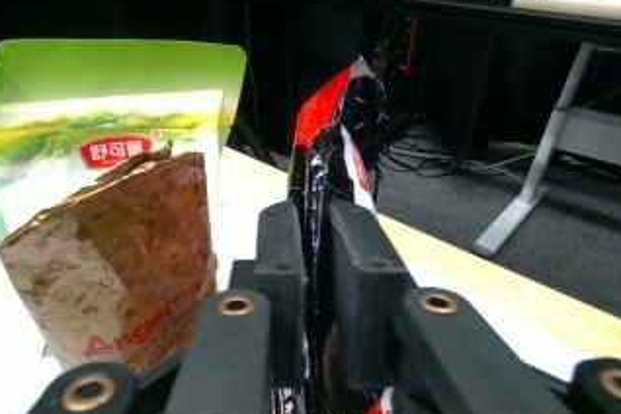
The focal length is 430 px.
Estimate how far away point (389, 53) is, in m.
1.832
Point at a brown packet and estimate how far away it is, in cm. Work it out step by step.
Pixel: (108, 264)
Edges: (37, 324), (208, 221)
Size in the image = sqrt((208 - 37)**2 + (324 - 221)**2) = 200 px
True size ~ 8.5 cm
Depth = focal length * true size / size in the image = 430 * 8.5 / 200 = 18.3 cm
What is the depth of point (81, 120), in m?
0.236
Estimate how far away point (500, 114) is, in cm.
183.2
